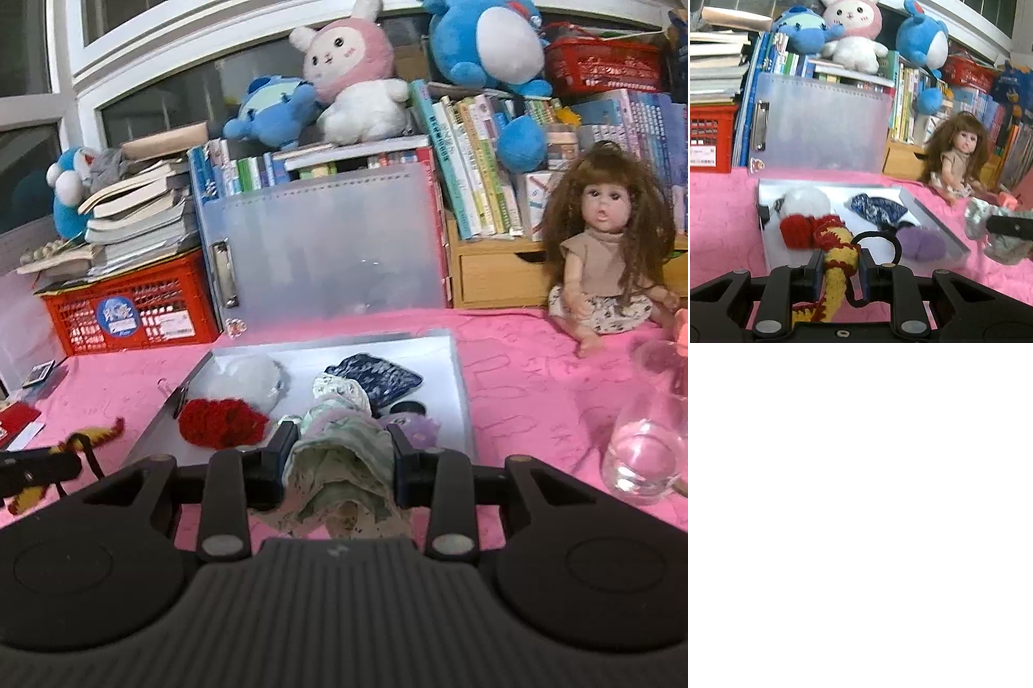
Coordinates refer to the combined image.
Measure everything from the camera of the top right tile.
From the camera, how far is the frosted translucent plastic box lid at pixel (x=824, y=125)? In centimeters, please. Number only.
52.9
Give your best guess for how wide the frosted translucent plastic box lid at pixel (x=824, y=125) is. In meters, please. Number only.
0.199
